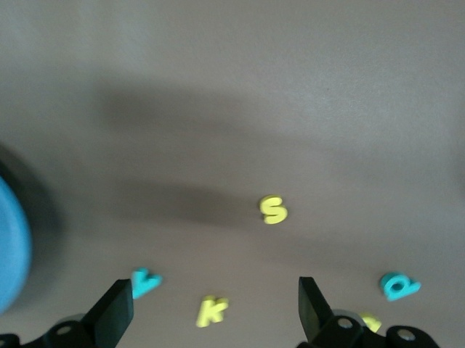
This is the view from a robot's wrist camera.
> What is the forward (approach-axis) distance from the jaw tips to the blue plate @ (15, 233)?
89 mm in the pointing direction.
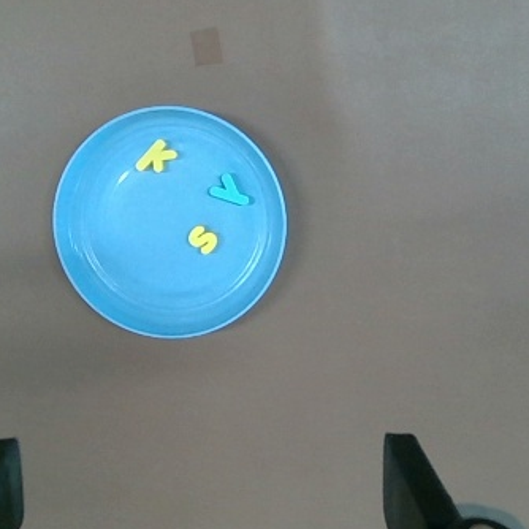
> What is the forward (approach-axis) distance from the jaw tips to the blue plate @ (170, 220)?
375 mm in the pointing direction.
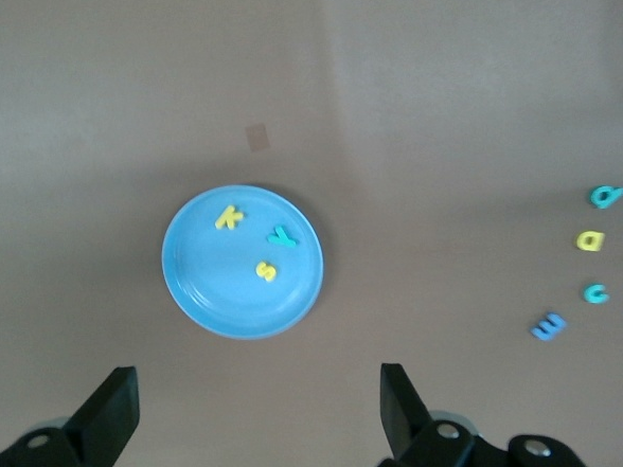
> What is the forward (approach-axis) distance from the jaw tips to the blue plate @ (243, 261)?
355 mm in the pointing direction.
